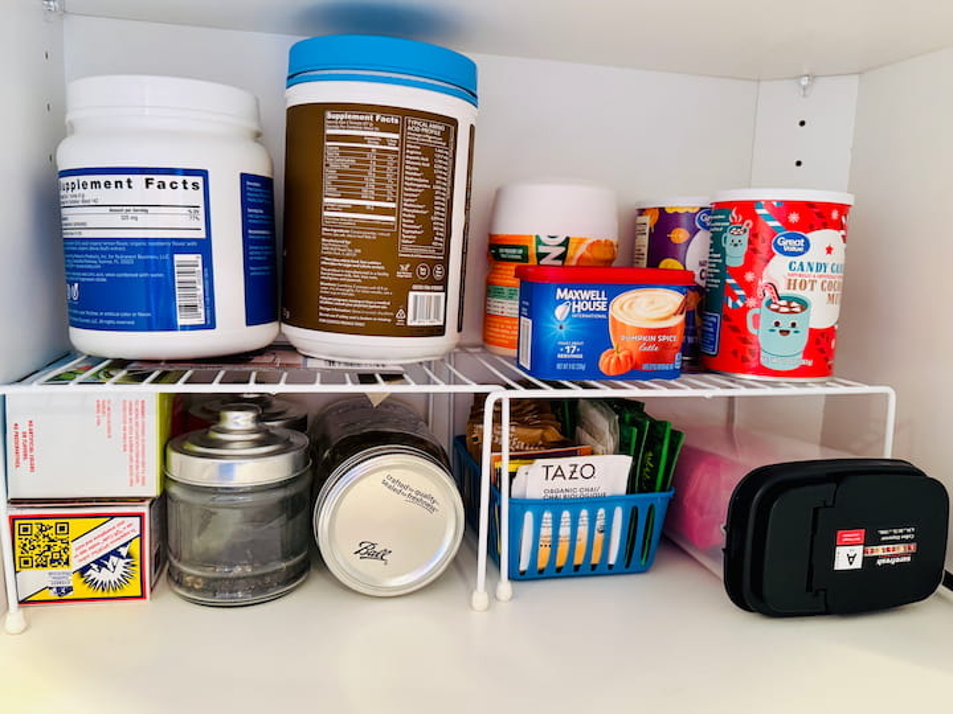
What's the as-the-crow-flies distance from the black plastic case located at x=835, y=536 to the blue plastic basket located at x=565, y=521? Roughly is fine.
The black plastic case located at x=835, y=536 and the blue plastic basket located at x=565, y=521 are 176 millimetres apart.
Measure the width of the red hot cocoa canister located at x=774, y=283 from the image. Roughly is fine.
The span of the red hot cocoa canister located at x=774, y=283 from edge to edge is 92 millimetres.
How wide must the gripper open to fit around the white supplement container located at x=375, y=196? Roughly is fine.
The span of the white supplement container located at x=375, y=196 from edge to edge is 117 millimetres.
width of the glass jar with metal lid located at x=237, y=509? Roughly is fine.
To fit around the glass jar with metal lid located at x=237, y=509, the fingers should spread 90 millimetres.
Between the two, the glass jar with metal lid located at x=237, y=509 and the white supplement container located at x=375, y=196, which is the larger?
Setting the glass jar with metal lid located at x=237, y=509 against the white supplement container located at x=375, y=196, the bigger one is the white supplement container.
